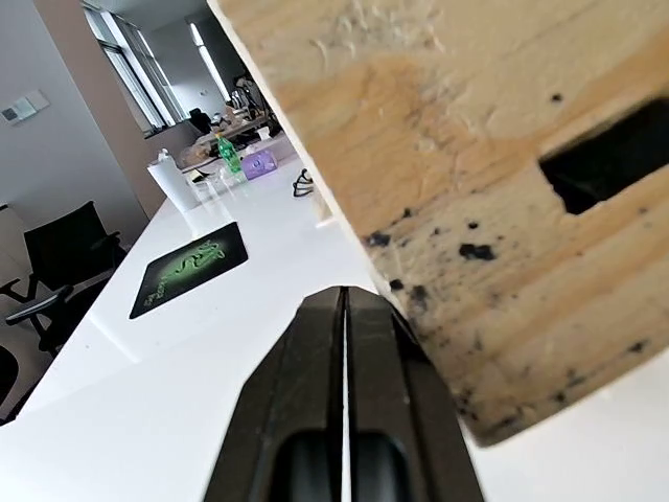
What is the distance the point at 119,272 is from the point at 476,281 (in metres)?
0.94

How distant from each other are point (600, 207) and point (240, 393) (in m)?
0.09

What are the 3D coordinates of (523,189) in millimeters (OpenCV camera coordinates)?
(41, -19, 72)

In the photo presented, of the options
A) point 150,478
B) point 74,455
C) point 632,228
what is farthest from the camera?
point 74,455

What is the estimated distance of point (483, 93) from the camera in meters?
0.07

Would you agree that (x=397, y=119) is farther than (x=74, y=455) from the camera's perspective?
No

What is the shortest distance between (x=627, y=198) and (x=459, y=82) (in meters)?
0.05

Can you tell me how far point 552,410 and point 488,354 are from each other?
0.02 metres

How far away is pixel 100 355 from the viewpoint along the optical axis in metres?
0.51

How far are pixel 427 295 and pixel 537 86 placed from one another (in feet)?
0.18

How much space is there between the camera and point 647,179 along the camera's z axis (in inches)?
2.75

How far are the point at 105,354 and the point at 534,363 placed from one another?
0.61 metres

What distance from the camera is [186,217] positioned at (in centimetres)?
101.7

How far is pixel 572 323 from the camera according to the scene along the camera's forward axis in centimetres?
7.0

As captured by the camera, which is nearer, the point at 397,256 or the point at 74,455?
the point at 397,256

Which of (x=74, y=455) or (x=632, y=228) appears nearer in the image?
(x=632, y=228)

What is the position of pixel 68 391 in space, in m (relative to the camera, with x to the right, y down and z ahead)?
(-0.392, 0.169, 0.454)

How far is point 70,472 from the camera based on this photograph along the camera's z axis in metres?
0.33

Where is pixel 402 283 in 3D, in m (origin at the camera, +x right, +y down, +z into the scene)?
(0.014, 0.002, 0.073)

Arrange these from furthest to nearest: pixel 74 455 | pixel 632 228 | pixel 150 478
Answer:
pixel 74 455 → pixel 150 478 → pixel 632 228

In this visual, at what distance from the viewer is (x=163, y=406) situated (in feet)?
1.18

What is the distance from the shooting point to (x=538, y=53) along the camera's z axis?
0.237 ft

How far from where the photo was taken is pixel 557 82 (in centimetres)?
7.2
